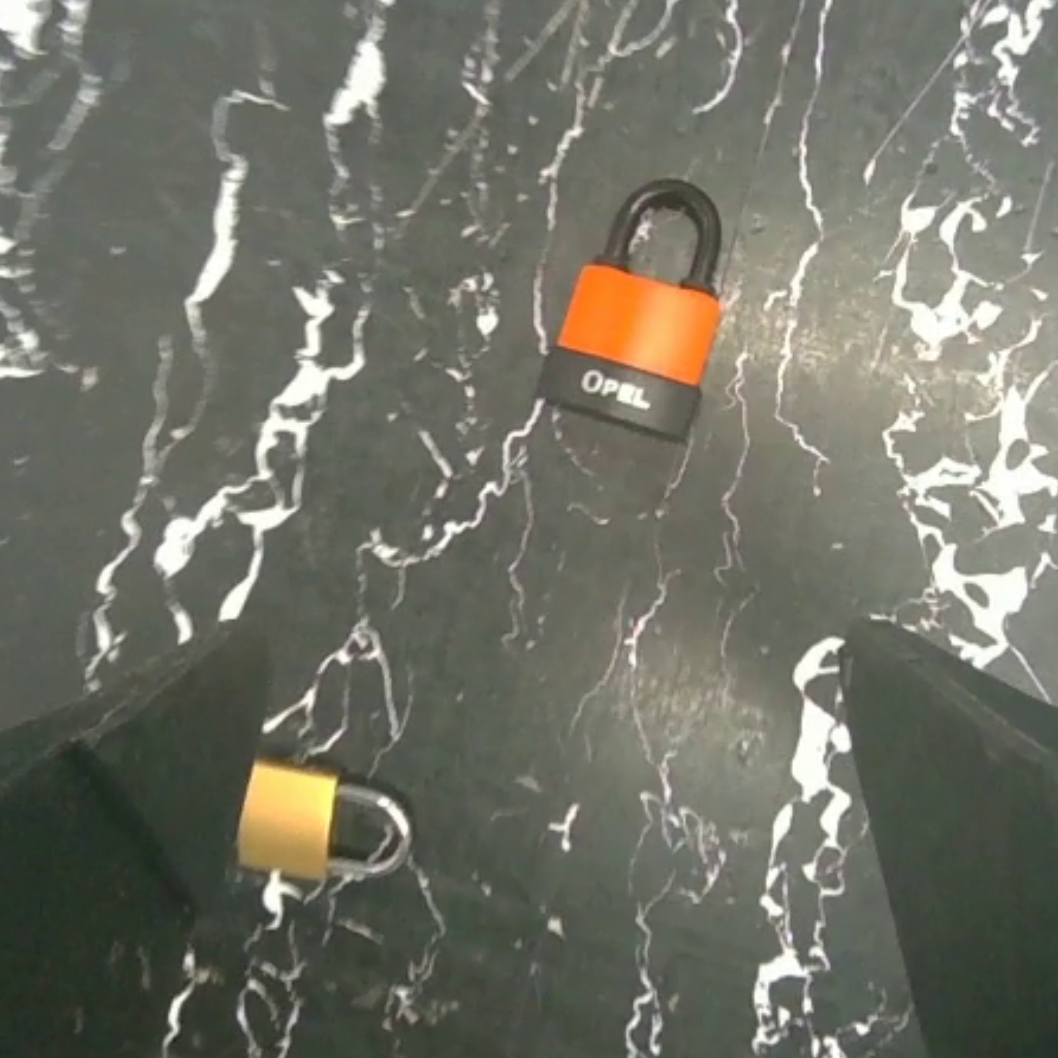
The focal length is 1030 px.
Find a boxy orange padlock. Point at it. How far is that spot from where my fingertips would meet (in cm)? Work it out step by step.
Where the fingertips would meet: at (555, 640), depth ≈ 14.9 cm
Boxy orange padlock: at (627, 361), depth ≈ 29.2 cm
Ahead = object depth - fingertip depth = 29.2 - 14.9 = 14.3 cm
Right of the fingertips ≈ 1.8 cm
Down from the fingertips ≈ -6.1 cm
Straight-line distance = √(ahead² + right² + down²) = √(14.3² + 1.8² + (-6.1)²) = 15.7 cm
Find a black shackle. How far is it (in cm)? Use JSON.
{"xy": [660, 195], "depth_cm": 30.2}
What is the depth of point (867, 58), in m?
0.295
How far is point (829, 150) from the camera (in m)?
0.300
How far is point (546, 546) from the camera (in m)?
0.325
